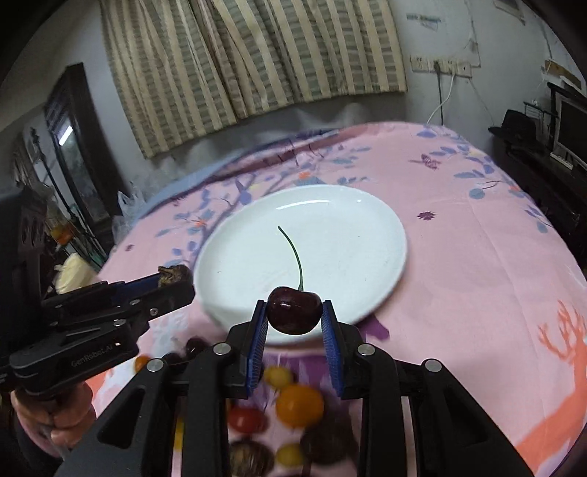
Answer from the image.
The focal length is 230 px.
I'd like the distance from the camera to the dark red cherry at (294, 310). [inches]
4.3in
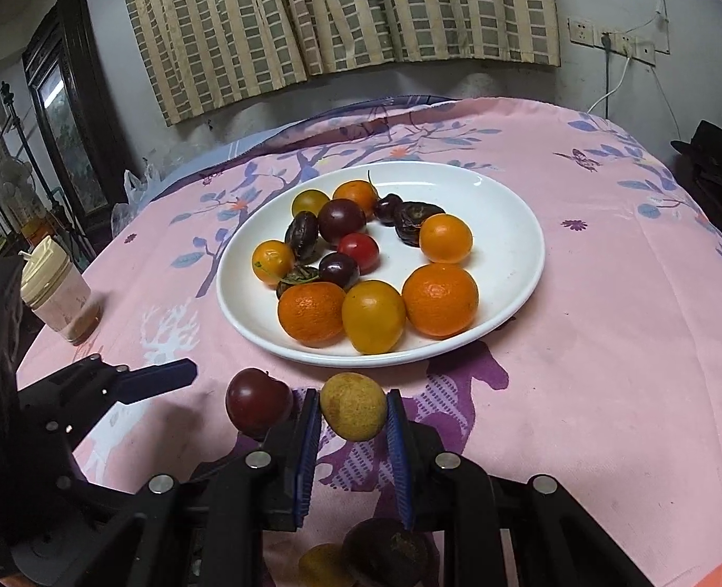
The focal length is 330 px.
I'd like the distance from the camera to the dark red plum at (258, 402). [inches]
6.1in
